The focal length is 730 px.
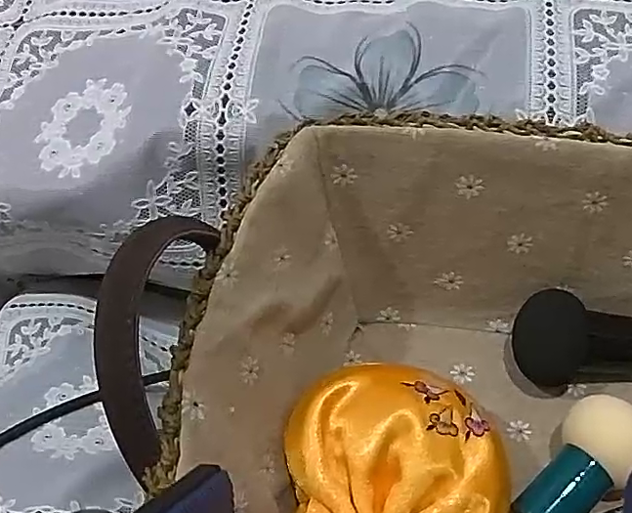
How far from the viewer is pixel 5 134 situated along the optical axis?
0.960ft

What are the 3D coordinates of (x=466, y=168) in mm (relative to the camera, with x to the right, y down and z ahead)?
(53, -32, 256)

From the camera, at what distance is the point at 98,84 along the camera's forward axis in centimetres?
29.3

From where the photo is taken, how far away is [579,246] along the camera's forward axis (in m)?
0.267

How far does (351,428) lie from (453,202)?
93 mm

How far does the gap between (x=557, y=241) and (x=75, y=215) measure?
0.188 metres

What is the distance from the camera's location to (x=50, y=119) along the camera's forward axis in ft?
0.955

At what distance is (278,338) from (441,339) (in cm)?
8.6

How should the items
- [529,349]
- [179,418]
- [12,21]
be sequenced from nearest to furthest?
[179,418] < [529,349] < [12,21]

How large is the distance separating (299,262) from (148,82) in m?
0.099

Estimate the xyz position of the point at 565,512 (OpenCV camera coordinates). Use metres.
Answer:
(0.083, 0.087, 0.227)

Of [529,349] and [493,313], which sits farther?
[493,313]

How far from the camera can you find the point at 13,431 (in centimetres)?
26.4

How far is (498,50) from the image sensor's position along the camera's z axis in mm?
263

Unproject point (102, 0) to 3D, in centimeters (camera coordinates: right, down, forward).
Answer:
(-10.3, -12.0, 32.0)

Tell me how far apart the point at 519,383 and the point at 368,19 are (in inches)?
6.28

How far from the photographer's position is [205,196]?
0.924 feet

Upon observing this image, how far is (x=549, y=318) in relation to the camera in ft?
0.883

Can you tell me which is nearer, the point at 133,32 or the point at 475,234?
the point at 475,234

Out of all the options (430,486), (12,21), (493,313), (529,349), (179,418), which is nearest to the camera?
(179,418)

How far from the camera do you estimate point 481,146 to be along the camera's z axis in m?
0.250

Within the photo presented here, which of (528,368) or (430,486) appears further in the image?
(528,368)

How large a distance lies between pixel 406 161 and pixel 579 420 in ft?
0.363
